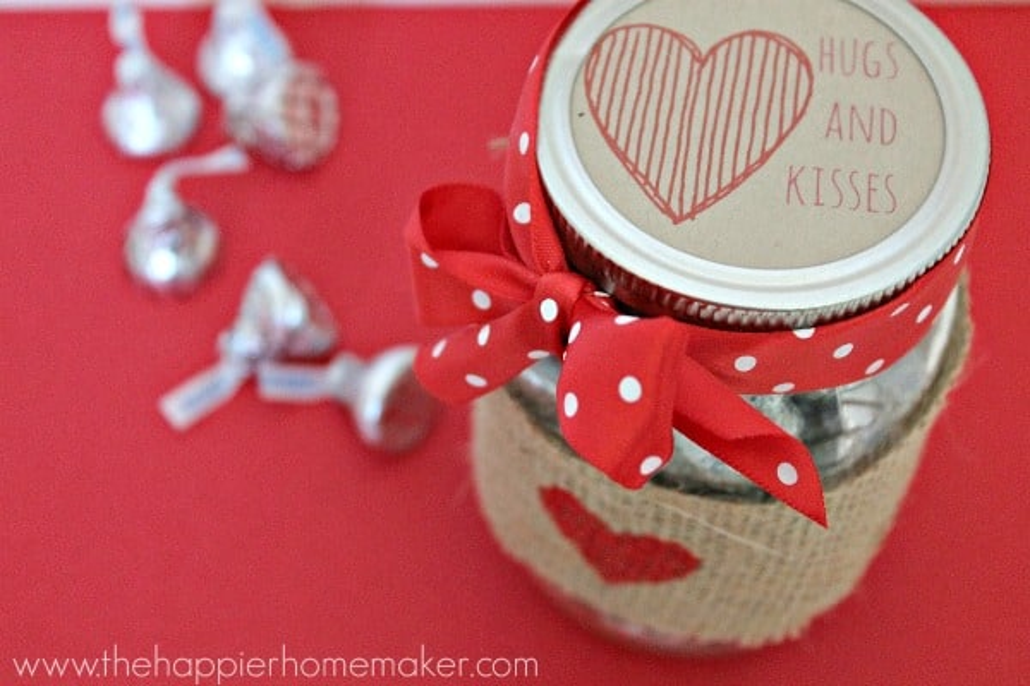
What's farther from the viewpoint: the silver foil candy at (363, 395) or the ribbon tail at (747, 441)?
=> The silver foil candy is deeper.
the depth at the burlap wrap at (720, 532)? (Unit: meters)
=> It's 0.326 m away.
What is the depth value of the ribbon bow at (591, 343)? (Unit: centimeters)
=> 28.4 cm.
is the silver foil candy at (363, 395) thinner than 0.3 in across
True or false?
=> false
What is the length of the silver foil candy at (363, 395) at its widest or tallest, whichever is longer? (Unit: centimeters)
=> My estimate is 4.3 cm.
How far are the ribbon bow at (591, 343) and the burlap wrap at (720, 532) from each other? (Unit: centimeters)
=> Around 6.1 cm, point to point.
